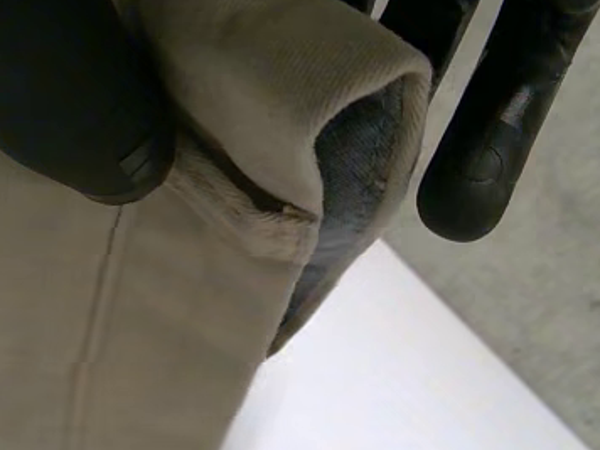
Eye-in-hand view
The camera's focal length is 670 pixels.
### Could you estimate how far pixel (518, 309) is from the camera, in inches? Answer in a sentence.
It's roughly 26.4 inches from the lens.

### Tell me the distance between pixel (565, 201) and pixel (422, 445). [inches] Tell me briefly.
Estimated: 11.9 inches.

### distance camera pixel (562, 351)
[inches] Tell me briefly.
About 26.1 inches.

